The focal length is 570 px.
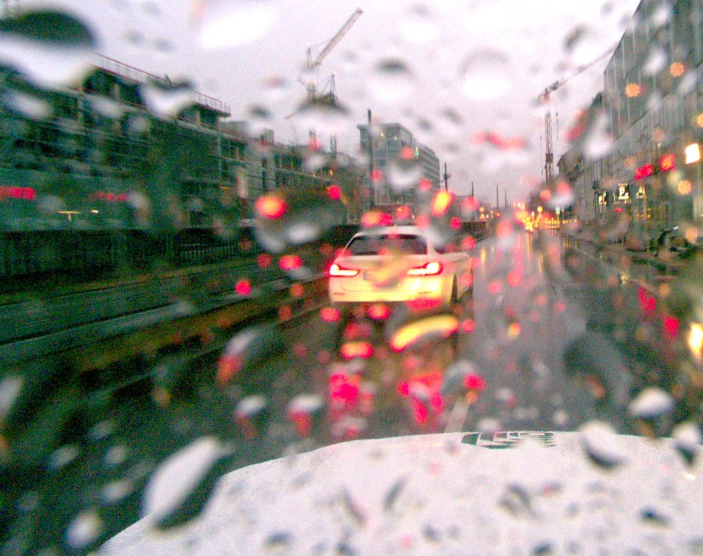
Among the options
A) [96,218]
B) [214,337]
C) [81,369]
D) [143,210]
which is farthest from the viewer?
[143,210]

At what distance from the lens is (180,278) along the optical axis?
7657 millimetres

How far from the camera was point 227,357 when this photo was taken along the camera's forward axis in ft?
23.9

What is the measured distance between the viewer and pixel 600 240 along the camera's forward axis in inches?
1314

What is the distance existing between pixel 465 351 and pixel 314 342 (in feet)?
6.41

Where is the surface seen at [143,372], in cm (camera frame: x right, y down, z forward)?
(-198, 91, 660)

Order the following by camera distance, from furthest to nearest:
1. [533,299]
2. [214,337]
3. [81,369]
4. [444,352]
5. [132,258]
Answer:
[533,299], [214,337], [444,352], [132,258], [81,369]

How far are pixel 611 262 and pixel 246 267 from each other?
1188 inches

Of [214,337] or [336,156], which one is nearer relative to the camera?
[336,156]

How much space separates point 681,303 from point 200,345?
767 centimetres

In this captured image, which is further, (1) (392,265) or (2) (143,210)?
(2) (143,210)

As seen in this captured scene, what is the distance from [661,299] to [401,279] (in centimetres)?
562

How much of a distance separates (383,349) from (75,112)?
66748mm

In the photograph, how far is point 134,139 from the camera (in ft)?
61.6

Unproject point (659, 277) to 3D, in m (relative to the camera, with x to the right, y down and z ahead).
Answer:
(7.94, 0.09, 13.32)

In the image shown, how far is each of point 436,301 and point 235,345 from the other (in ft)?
8.20

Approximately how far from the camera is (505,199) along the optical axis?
61.2 metres

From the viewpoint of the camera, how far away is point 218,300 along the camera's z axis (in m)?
8.29

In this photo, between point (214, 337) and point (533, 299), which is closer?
point (214, 337)

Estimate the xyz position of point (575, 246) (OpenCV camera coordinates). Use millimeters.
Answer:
(30290, -3887, 72218)

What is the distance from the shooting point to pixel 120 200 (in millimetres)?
19776

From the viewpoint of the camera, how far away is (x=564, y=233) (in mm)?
59750

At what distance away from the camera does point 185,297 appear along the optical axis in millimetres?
7614
